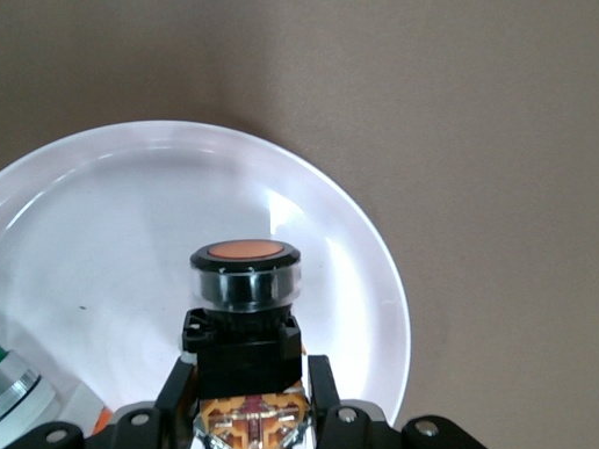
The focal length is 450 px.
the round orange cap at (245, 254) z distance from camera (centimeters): 13.8
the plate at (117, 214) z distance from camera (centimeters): 16.3
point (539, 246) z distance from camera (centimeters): 20.4
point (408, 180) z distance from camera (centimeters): 18.6
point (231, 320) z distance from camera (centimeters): 13.3
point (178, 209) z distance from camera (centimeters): 16.7
